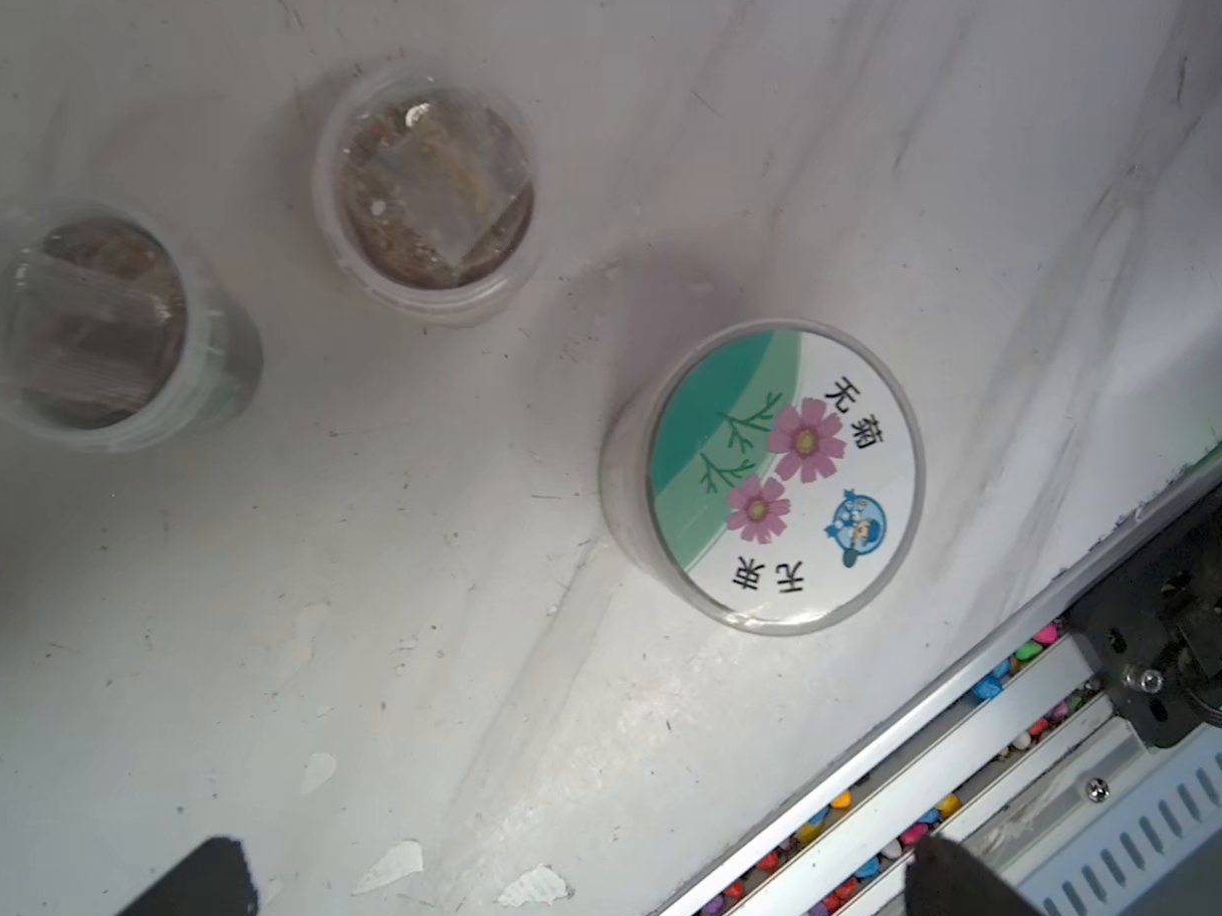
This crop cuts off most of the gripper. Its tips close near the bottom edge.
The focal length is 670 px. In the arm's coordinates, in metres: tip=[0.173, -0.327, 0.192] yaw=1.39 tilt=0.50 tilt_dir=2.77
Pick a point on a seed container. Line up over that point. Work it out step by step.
Seed container: at (769, 478)
Going straight down, the gripper lands at: (541, 642)
Offset right in the image ≈ 0.060 m
Offset up in the image ≈ 0.058 m
Image right, in the arm's axes = (cos(yaw), sin(yaw)) = (cos(1.39), sin(1.39)) = (0.180, 0.984)
Image up, in the arm's axes = (-sin(yaw), cos(yaw)) = (-0.984, 0.180)
Move = offset right · image right + offset up · image up = 0.060 · (0.180, 0.984) + 0.058 · (-0.984, 0.180) = (-0.046, 0.069) m
New position = tip + move = (0.173, -0.327) + (-0.046, 0.069) = (0.127, -0.258) m
Length of the move = √((-0.046)² + 0.069²) = 0.083 m
Lined up already (within 0.02 m)? 0.083 ≥ 0.02, so no
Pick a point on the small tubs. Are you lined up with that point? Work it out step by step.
Small tubs: at (425, 189)
Going straight down, the gripper lands at: (541, 642)
Offset right in the image ≈ -0.037 m
Offset up in the image ≈ 0.140 m
Image right, in the arm's axes = (cos(yaw), sin(yaw)) = (cos(1.39), sin(1.39)) = (0.180, 0.984)
Image up, in the arm's axes = (-sin(yaw), cos(yaw)) = (-0.984, 0.180)
Move = offset right · image right + offset up · image up = -0.037 · (0.180, 0.984) + 0.140 · (-0.984, 0.180) = (-0.144, -0.011) m
New position = tip + move = (0.173, -0.327) + (-0.144, -0.011) = (0.029, -0.338) m
Length of the move = √((-0.144)² + (-0.011)²) = 0.144 m
Lined up (within 0.02 m)? 0.144 ≥ 0.02, so no
